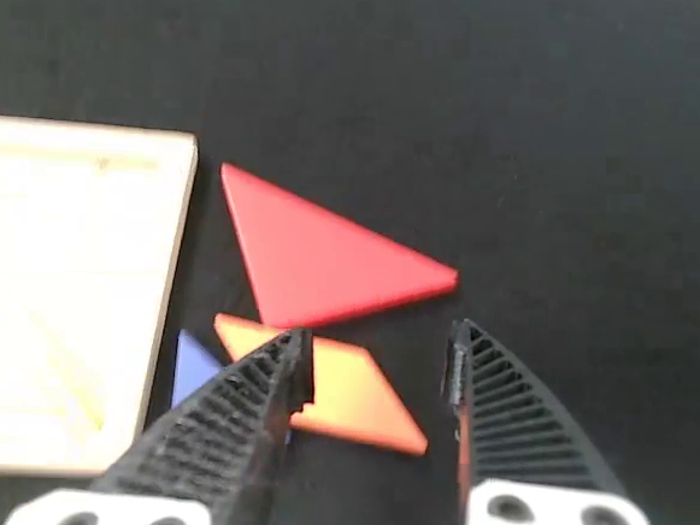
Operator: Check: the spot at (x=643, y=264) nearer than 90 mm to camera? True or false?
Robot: False
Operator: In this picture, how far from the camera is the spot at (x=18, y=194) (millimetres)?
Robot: Around 184 mm
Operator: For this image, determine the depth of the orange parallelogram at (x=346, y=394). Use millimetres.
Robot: Around 168 mm
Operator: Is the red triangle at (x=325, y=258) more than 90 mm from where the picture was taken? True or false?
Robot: True
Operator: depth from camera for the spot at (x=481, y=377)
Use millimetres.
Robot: Around 112 mm
